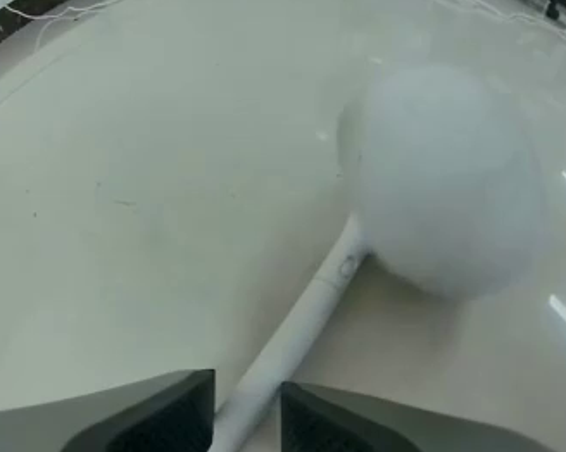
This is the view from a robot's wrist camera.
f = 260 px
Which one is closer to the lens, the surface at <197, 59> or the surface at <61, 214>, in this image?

The surface at <61, 214>.

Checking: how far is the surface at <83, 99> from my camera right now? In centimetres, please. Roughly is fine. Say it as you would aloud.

Twenty-five centimetres.

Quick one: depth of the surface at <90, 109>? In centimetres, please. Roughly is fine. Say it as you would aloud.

Twenty-three centimetres.

